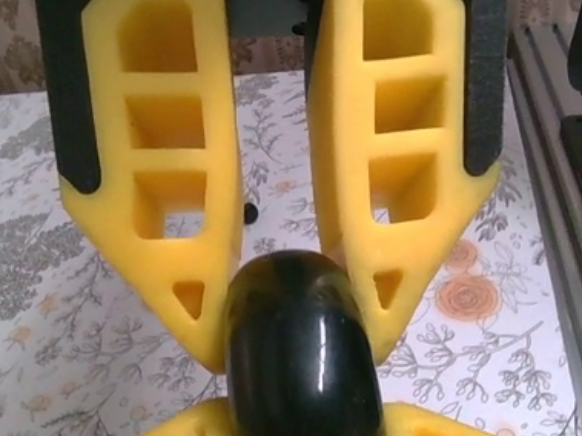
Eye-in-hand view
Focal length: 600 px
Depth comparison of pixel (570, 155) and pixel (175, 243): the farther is pixel (570, 155).
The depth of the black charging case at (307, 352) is 7.3 centimeters.
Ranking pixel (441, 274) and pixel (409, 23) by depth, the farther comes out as pixel (441, 274).
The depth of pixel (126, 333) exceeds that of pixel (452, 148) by 31.1 centimeters.
